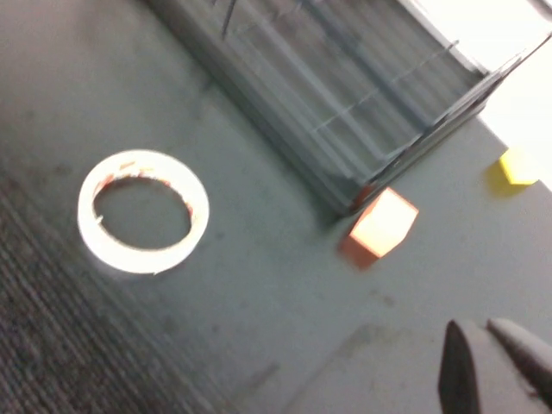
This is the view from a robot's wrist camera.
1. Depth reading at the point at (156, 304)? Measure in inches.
Approx. 14.9 in
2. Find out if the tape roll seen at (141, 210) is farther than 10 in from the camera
Yes
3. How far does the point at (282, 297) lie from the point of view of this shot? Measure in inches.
Approx. 16.7 in
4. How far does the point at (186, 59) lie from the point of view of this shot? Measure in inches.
Approx. 19.7 in
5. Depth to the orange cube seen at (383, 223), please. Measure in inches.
Approx. 17.8 in
